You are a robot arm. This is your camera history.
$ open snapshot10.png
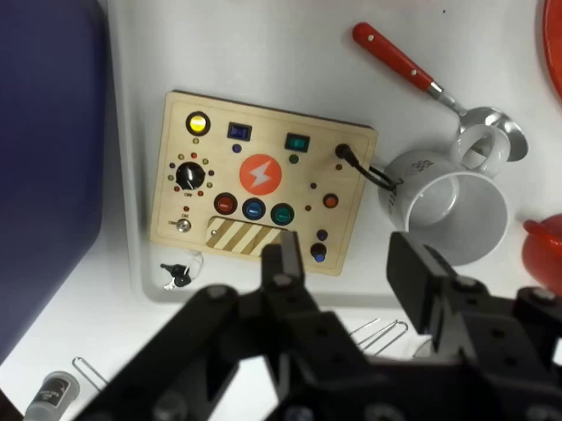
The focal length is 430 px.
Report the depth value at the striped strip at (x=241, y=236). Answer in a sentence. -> From the lens, the striped strip at (x=241, y=236) is about 41.7 cm away.
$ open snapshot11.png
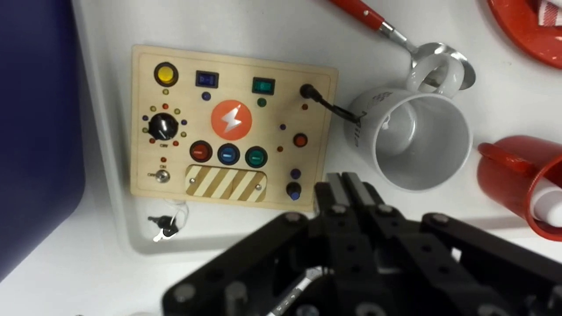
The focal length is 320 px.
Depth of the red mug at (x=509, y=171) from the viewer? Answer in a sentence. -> The range from the camera to the red mug at (x=509, y=171) is 30.6 cm.
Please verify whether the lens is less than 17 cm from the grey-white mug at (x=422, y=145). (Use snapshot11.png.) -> No.
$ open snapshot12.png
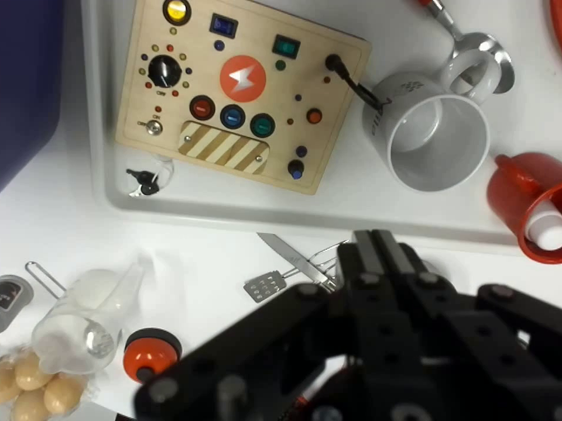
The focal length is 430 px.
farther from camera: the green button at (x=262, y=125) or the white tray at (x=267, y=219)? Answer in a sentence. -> From the camera's viewpoint, the farther of the green button at (x=262, y=125) and the white tray at (x=267, y=219) is the white tray.
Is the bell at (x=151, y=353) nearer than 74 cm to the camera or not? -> Yes.
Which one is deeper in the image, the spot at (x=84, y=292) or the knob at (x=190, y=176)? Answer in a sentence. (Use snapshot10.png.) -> Between the spot at (x=84, y=292) and the knob at (x=190, y=176), the one that lies farther from the camera is the spot at (x=84, y=292).
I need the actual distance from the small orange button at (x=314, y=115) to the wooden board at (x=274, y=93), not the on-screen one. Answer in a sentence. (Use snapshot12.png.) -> In the real scene, the small orange button at (x=314, y=115) and the wooden board at (x=274, y=93) are separated by 4.1 cm, point to point.
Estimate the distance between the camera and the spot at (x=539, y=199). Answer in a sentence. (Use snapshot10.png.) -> The range from the camera to the spot at (x=539, y=199) is 42.9 cm.
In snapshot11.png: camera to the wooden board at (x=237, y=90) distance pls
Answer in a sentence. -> Relative to the camera, the wooden board at (x=237, y=90) sits at a depth of 30.8 cm.
